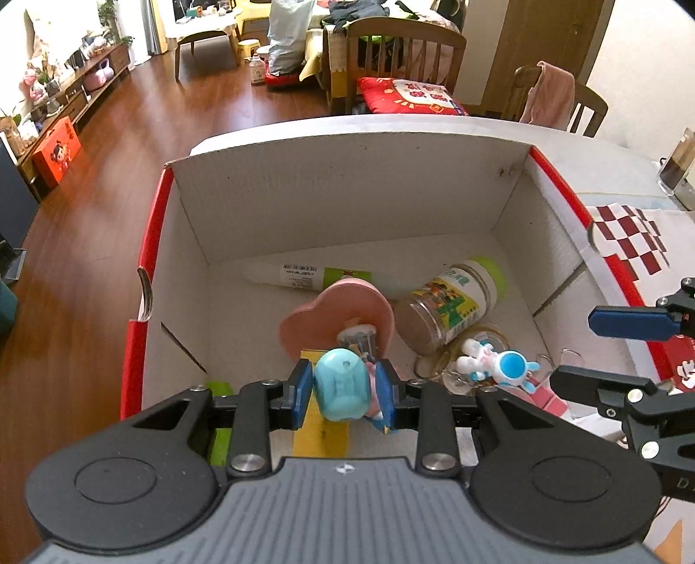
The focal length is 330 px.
Operator: how much further back is the pink heart-shaped dish at (x=335, y=308) compared to the yellow pack at (x=322, y=434)
Report lengths in cm. Round it. Digits only.
Robot: 3
Operator: how much further back is the white tube at (x=300, y=274) compared to the green-lidded jar at (x=448, y=306)
Report lengths in cm. Round it. Digits only.
Robot: 4
Operator: how much further back is point (x=132, y=184) compared to point (x=323, y=159)
Report lengths in cm. Round it. Digits only.
Robot: 125
Operator: how much further back is point (x=330, y=274) compared to point (x=332, y=330)
Report lengths in cm. Round it. Digits only.
Robot: 4
Operator: Could you estimate how far the white cardboard box at (x=348, y=191) is from the camera? Report lengths in cm. Round it. Digits only.
Robot: 24
Operator: What is the distance between the camera and point (x=197, y=316)? Report lengths in cm. Round it. Digits only.
Robot: 21
Operator: Give me the depth of point (x=273, y=332). Report lengths in cm. Round it. Digits only.
Robot: 23
